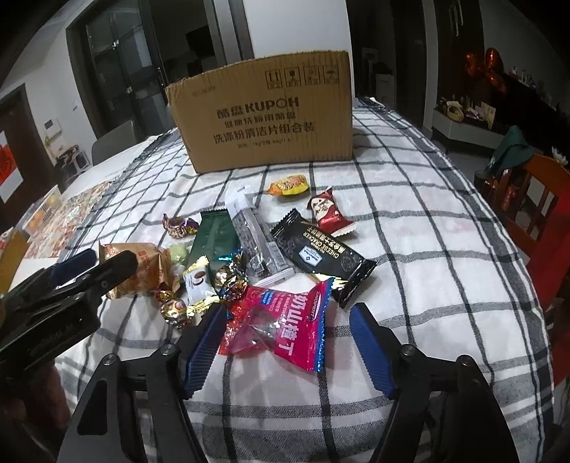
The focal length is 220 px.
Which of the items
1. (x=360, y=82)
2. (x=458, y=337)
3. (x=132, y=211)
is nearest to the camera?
(x=458, y=337)

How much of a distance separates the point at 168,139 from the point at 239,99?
0.473m

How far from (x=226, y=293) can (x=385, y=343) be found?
0.359 ft

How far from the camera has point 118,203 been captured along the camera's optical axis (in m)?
0.333

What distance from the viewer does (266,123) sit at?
25.1cm

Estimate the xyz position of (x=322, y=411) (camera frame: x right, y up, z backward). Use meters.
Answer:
(0.022, -0.103, -0.095)

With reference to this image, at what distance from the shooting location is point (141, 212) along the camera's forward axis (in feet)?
0.931

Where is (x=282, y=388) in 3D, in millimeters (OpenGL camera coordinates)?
(-2, -95, -109)

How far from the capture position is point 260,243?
0.175m

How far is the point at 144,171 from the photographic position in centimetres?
41.4

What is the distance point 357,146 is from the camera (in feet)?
1.025

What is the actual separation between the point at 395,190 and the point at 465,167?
211.6 cm

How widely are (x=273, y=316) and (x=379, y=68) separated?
12.288 feet

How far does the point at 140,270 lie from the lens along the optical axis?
0.150 metres

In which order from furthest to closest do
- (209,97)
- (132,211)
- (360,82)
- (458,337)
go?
(360,82)
(132,211)
(209,97)
(458,337)

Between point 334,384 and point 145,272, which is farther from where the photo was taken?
point 145,272

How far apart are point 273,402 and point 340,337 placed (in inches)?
2.39

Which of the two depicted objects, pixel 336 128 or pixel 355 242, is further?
pixel 336 128

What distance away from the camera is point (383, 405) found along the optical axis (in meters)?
0.087

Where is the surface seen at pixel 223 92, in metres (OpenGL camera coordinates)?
(-0.073, 0.169, -0.220)

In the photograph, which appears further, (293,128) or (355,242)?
(293,128)

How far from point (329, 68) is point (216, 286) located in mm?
244

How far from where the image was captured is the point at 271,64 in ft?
0.631
